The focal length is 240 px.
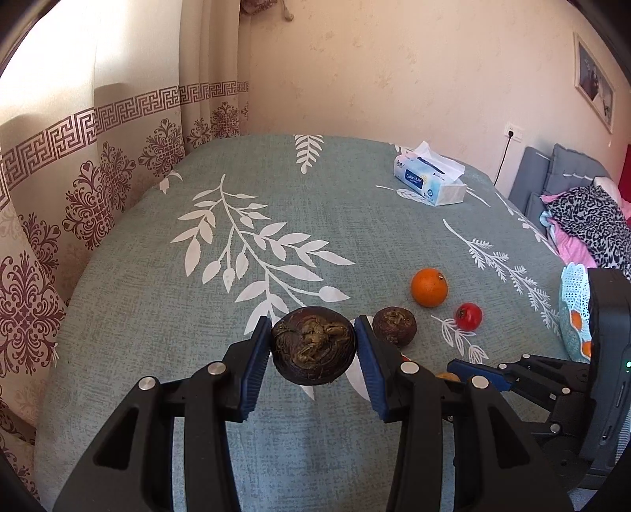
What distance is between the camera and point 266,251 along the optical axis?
0.872ft

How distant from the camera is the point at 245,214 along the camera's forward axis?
0.31 m

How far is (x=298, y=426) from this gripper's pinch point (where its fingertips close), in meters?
0.08

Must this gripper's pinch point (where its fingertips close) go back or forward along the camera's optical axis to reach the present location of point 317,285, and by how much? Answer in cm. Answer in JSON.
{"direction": "forward", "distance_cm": 10.7}

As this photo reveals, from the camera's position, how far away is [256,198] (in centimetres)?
33.7

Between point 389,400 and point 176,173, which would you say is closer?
point 389,400

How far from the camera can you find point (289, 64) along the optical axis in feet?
2.70

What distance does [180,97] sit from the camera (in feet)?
1.32

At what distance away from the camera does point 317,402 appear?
0.15 m

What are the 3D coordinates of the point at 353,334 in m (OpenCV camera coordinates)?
(0.020, 0.036, 0.111)

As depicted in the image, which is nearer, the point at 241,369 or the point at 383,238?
the point at 241,369

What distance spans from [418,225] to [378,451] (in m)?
0.29

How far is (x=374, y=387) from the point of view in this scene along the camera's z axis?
0.07m

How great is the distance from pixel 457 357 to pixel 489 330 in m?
0.06

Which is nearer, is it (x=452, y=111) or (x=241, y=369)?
(x=241, y=369)

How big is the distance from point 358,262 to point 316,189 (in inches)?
6.34

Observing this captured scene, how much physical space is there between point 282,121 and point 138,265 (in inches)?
40.68

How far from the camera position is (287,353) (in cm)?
10.4

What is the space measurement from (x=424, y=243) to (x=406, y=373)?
267mm

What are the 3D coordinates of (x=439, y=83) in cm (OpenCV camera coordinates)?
(63.4, -88.4, 85.0)

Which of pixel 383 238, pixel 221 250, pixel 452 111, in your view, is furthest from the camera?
pixel 452 111

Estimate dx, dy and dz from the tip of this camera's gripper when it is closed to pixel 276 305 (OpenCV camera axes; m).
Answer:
(-0.032, 0.006, 0.085)

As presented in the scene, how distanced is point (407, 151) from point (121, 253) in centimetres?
60.0

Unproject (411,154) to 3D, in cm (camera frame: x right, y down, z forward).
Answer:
(19.8, -21.4, 42.8)

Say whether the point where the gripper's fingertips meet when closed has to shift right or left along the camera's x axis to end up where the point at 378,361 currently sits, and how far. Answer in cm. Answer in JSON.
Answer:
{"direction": "right", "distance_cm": 2.4}

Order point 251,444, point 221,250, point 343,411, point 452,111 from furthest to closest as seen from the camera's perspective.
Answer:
point 452,111 > point 221,250 > point 343,411 > point 251,444

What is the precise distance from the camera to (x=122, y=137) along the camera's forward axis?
1.030ft
